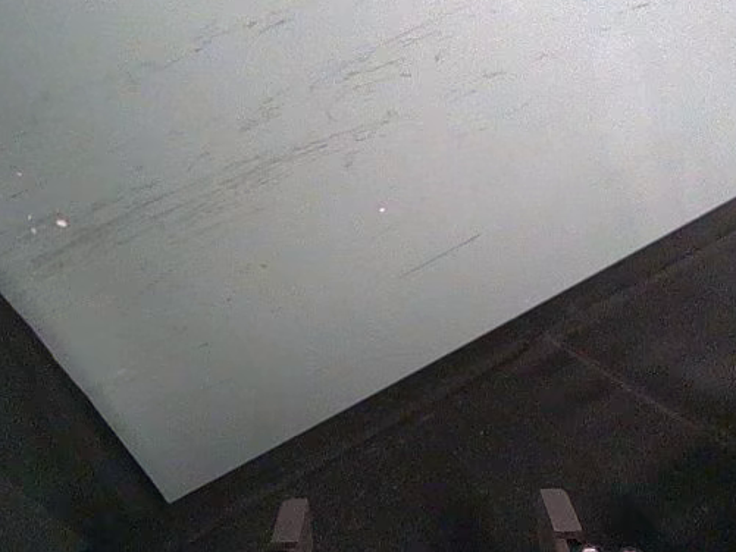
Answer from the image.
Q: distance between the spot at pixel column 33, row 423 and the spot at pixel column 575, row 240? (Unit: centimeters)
Estimated: 70.9 centimeters.
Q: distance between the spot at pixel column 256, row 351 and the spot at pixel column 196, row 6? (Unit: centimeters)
Estimated: 39.5 centimeters.
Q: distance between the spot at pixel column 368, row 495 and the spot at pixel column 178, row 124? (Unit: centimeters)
Estimated: 45.8 centimeters.
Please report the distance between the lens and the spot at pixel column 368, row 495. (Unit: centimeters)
Approximately 35.4 centimeters.
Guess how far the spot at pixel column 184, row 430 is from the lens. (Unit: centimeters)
73.9 centimeters or so.
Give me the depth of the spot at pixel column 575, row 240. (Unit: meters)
Roughly 0.822 meters.
